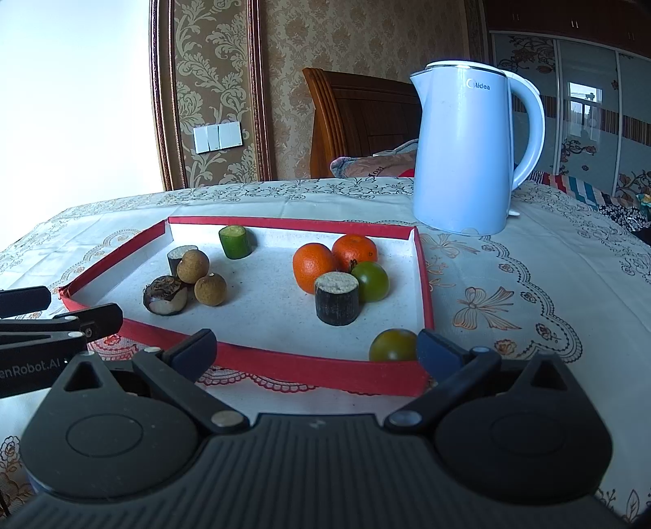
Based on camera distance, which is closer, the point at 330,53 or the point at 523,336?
the point at 523,336

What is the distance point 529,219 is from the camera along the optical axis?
414 millimetres

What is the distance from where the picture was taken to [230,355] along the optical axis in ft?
0.581

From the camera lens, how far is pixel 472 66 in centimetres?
28.7

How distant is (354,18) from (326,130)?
0.721 m

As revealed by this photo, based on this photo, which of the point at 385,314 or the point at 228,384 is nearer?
the point at 228,384

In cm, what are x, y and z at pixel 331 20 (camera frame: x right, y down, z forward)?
(7.6, -112.2, 111.8)

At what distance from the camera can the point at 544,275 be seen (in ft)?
0.872

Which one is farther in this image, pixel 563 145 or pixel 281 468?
pixel 563 145

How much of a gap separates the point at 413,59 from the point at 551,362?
2094 mm

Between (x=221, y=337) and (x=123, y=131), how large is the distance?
0.892m

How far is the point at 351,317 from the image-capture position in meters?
0.226

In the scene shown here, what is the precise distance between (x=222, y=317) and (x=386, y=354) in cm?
14.1

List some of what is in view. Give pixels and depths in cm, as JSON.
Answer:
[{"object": "pale blue Midea kettle", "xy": [468, 150], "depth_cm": 33.7}, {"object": "green tomato", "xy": [392, 345], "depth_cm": 16.8}]

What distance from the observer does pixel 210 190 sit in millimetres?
631

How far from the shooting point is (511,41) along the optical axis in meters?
2.258

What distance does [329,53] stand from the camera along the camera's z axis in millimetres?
1182

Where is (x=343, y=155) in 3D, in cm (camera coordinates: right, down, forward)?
(11.7, -43.0, 123.1)
